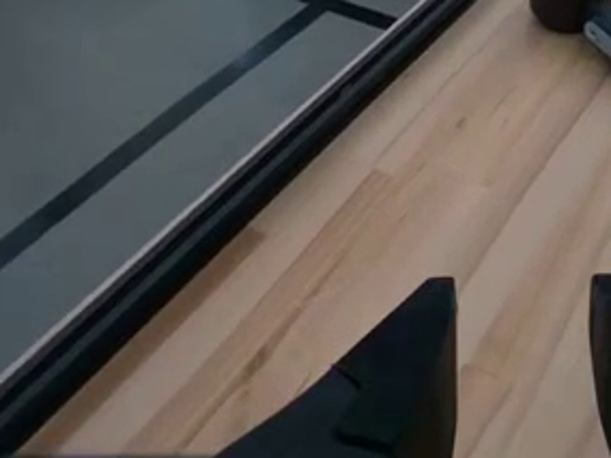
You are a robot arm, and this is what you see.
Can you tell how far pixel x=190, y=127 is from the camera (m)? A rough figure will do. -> approximately 1.8 metres
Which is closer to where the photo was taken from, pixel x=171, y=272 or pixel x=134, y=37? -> pixel x=171, y=272
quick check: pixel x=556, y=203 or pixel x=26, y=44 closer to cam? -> pixel x=556, y=203
